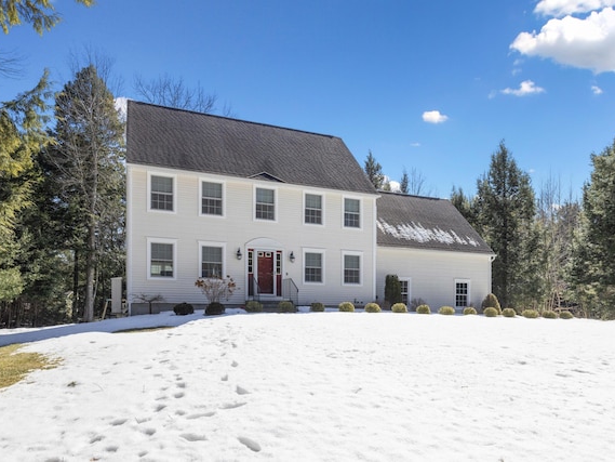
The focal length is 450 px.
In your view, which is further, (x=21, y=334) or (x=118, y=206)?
(x=118, y=206)

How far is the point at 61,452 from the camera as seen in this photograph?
444 cm

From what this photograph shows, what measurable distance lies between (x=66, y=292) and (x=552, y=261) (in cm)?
3353

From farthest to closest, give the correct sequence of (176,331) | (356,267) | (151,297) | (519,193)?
(519,193) → (356,267) → (151,297) → (176,331)

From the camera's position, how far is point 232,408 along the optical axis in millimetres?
5449

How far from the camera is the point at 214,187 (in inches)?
728

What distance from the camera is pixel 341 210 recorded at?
68.3ft

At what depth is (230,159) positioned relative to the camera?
63.8 ft

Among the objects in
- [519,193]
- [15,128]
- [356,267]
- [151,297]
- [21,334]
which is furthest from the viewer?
[519,193]

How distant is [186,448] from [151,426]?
0.79 meters

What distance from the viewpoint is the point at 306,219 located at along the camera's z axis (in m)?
20.1

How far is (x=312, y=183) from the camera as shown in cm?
2017

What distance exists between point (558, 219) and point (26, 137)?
137ft

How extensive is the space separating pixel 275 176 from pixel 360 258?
5483 millimetres

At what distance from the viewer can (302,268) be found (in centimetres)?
1968

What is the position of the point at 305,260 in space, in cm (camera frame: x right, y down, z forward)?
(-9, 128, 1980)

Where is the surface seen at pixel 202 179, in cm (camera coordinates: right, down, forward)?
(-424, -210, 1824)

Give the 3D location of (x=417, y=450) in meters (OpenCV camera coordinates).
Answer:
(1.09, 2.16, 4.41)

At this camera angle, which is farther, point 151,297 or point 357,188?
point 357,188

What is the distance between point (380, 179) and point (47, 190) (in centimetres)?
2733

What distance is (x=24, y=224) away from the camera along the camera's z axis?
880 inches

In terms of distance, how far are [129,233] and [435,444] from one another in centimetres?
1475

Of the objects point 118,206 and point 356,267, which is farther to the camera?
point 118,206
